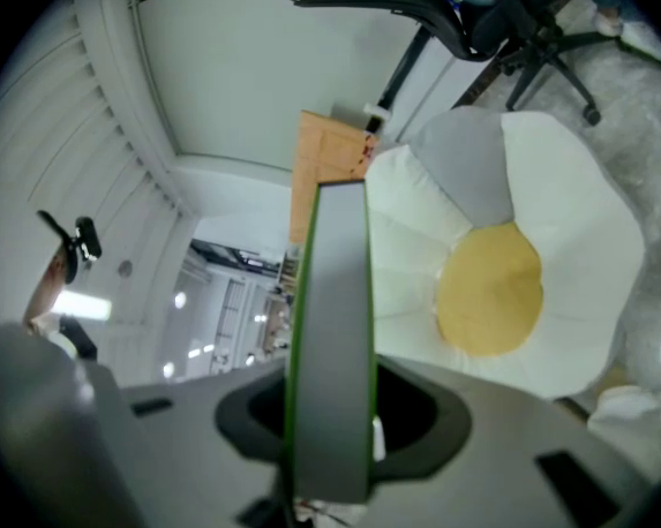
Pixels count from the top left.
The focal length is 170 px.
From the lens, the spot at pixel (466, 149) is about 27.3 cm away.
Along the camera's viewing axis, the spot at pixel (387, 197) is 48.3 cm out.
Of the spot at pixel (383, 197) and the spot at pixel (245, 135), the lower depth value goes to the spot at pixel (383, 197).
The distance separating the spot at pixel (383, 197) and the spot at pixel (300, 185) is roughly 129.2 cm.
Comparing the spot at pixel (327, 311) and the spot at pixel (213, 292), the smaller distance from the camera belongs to the spot at pixel (327, 311).
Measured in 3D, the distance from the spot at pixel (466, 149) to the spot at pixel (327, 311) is 43.9 cm.
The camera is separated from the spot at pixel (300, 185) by 157.2 cm.
